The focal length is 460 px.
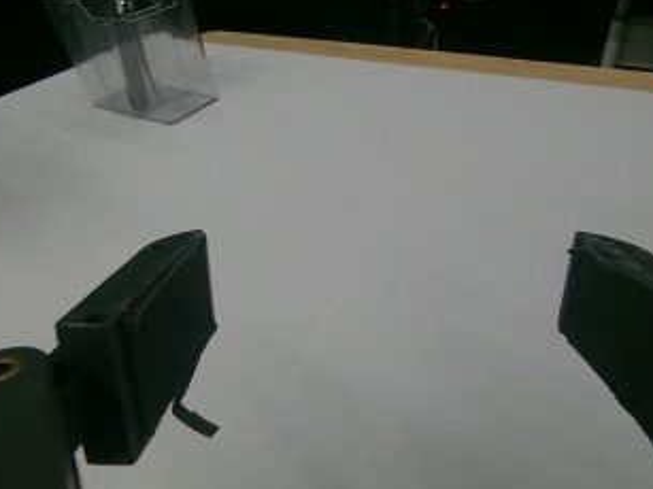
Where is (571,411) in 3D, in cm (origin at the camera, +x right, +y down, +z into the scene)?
(8.7, 5.9, 15.8)

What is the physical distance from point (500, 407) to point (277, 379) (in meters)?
0.086

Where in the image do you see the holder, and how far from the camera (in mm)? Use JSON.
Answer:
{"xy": [135, 56], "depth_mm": 368}

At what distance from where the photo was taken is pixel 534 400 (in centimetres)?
16.3

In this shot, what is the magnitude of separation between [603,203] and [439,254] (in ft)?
0.316

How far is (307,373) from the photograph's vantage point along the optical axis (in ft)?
0.616

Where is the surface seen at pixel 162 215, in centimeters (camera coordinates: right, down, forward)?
(-10.1, -1.8, 29.1)

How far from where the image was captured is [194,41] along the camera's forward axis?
1.276 feet

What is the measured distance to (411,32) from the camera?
5.834ft

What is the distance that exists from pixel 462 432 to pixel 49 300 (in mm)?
213

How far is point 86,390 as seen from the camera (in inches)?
2.76

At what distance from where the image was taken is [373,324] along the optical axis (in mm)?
203

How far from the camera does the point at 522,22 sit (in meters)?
1.422

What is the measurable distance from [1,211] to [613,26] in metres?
1.600

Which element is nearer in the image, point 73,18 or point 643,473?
point 643,473

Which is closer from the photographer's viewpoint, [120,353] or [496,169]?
[120,353]

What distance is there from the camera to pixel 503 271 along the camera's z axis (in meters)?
0.214

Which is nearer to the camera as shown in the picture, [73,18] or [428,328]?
[428,328]
